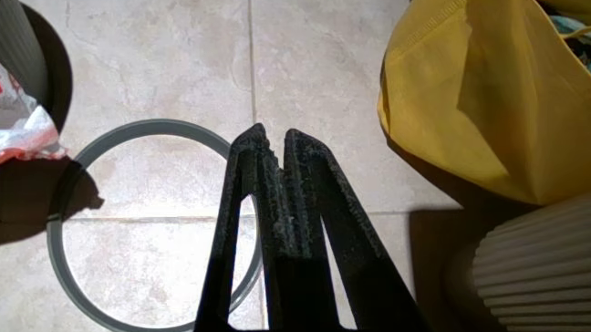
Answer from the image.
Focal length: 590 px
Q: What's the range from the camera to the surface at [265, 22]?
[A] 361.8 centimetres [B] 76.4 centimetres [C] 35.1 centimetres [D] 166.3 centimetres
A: [B] 76.4 centimetres
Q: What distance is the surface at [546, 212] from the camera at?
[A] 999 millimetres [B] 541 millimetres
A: [B] 541 millimetres
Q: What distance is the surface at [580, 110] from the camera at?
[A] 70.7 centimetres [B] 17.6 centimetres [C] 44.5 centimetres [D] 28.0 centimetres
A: [C] 44.5 centimetres
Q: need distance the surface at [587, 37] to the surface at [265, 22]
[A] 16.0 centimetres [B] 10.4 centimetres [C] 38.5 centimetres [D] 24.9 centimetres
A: [C] 38.5 centimetres
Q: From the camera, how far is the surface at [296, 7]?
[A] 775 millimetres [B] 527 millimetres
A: [A] 775 millimetres
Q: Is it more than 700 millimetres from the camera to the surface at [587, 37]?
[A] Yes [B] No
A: [B] No
